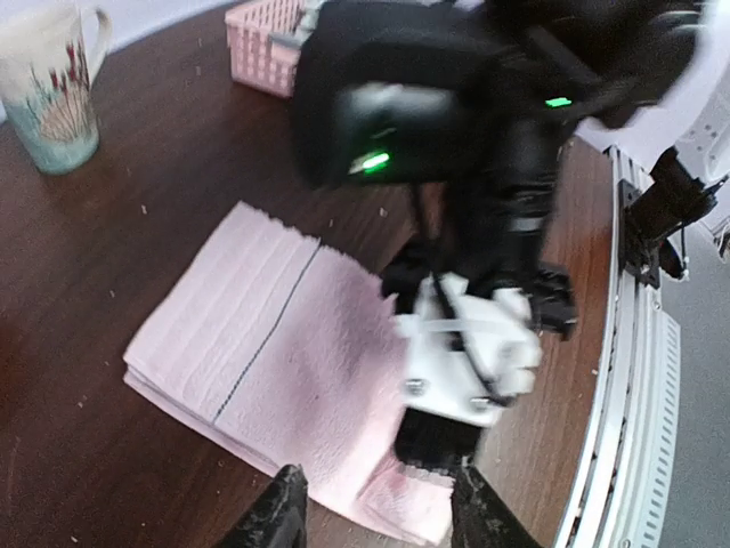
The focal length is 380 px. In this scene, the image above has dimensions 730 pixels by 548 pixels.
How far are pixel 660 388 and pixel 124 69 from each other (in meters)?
0.72

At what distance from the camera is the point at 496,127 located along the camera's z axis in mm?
122

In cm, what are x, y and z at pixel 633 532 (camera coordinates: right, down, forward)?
(22.5, 21.4, 23.3)

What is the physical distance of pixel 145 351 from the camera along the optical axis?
0.727 ft

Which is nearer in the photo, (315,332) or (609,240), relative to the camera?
(315,332)

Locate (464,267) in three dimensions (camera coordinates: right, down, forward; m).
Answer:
(0.043, -0.009, 0.180)

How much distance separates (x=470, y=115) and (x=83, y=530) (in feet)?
0.96

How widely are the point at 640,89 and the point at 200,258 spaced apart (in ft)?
0.92

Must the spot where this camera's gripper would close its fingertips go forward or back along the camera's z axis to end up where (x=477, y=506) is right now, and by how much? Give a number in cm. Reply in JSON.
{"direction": "back", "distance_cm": 2.1}

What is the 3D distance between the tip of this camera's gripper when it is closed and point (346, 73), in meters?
0.11

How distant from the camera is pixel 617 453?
0.894 ft

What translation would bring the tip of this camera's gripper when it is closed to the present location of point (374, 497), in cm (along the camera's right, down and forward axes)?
(-0.1, 7.9, 12.3)

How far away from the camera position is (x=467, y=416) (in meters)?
0.13

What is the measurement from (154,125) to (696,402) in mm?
665

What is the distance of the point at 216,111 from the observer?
1.135 feet

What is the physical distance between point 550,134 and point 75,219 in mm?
337

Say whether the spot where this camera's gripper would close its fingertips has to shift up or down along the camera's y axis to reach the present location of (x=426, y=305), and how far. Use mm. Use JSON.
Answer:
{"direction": "up", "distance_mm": 44}

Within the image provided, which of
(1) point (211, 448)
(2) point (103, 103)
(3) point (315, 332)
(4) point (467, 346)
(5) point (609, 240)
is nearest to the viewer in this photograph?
(4) point (467, 346)

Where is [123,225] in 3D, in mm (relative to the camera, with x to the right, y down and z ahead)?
(-200, -48, 259)

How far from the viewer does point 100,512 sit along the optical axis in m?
0.16

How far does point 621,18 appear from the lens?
0.284 feet

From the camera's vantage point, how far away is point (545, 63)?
9.9 cm

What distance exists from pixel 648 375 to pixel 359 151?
382mm

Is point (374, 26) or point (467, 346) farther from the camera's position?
point (467, 346)

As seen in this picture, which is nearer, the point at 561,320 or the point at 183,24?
the point at 561,320

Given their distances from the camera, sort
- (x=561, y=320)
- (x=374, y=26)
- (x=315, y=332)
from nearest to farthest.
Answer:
1. (x=374, y=26)
2. (x=561, y=320)
3. (x=315, y=332)

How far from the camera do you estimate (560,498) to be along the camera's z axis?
9.55 inches
